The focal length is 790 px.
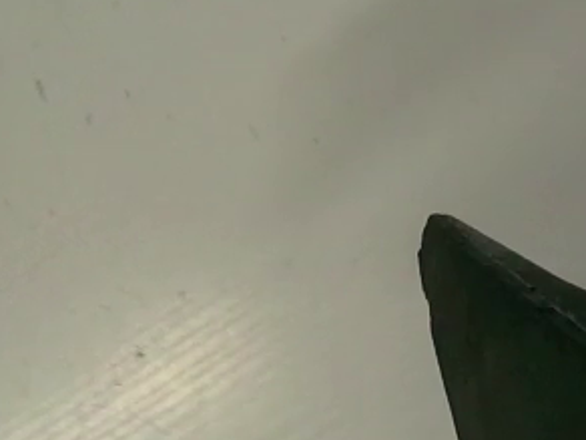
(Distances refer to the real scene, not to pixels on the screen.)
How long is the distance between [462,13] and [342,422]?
152mm

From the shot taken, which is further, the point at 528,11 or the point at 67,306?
the point at 67,306

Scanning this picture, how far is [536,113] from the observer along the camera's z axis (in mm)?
278

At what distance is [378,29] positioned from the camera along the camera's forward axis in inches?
11.56

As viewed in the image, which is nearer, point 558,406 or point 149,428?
point 558,406

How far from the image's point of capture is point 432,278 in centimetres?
14.8

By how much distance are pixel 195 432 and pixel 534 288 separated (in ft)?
0.685

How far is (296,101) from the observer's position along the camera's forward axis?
298 millimetres

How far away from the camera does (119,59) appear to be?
0.317m

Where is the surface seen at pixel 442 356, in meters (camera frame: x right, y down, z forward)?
(0.026, 0.023, 0.144)

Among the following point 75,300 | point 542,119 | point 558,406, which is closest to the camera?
point 558,406

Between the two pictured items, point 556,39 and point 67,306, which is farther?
point 67,306

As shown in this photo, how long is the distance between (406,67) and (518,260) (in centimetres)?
18.0

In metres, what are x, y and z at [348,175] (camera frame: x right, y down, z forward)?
(0.020, -0.017, 0.291)

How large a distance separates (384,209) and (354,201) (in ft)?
0.037

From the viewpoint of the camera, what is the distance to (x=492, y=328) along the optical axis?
0.381ft

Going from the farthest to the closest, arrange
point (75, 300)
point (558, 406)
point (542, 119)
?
point (75, 300) > point (542, 119) > point (558, 406)

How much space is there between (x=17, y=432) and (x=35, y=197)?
92 mm

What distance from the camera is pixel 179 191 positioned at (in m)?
0.304

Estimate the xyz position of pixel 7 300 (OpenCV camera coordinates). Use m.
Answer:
(-0.116, 0.033, 0.316)

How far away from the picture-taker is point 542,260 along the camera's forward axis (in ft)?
0.897

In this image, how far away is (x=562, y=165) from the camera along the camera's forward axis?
10.83 inches

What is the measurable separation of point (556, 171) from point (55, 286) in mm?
192
